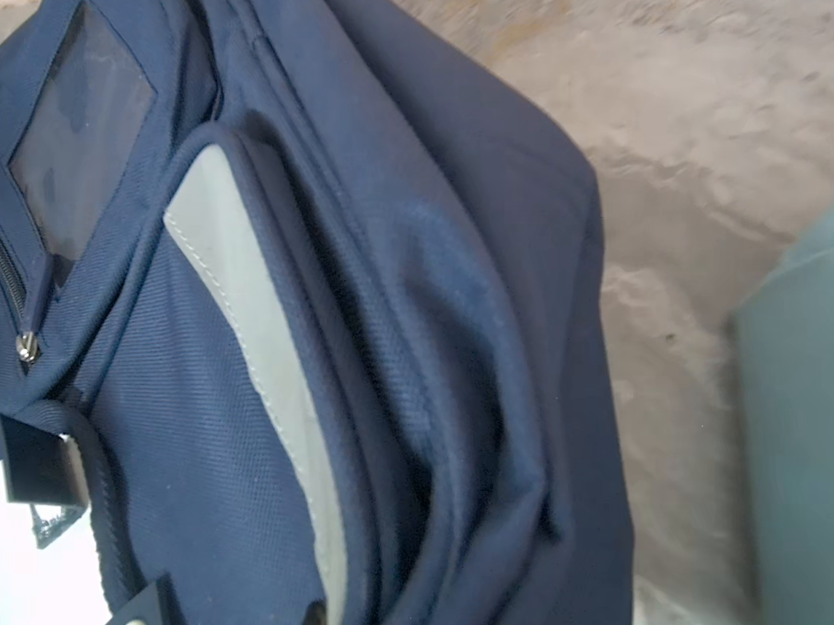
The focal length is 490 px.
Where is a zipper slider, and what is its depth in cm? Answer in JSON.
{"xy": [36, 305], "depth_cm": 18.2}
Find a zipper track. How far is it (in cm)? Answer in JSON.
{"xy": [2, 260], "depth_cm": 20.2}
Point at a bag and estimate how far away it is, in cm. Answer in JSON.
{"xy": [220, 335], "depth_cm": 13.0}
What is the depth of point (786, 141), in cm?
14.3
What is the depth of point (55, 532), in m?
0.159
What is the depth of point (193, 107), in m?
0.139
